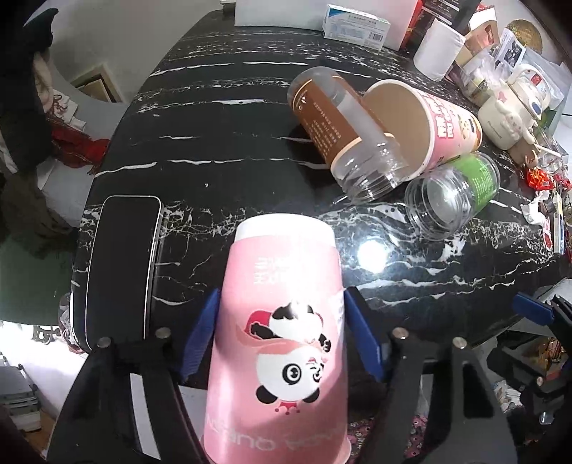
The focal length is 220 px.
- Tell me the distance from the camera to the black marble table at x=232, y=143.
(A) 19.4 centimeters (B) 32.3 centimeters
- (A)
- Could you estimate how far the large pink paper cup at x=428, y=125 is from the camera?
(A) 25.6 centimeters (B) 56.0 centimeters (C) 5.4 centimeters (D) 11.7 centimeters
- (D)
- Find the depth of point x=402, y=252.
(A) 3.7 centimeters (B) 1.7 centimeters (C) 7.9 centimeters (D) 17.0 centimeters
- (D)
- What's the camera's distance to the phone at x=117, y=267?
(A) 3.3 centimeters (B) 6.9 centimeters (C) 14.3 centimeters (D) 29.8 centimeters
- (C)
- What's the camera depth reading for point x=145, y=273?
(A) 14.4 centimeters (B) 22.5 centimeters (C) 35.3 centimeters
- (A)
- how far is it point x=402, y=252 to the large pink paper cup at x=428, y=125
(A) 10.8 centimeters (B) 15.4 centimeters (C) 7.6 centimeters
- (A)
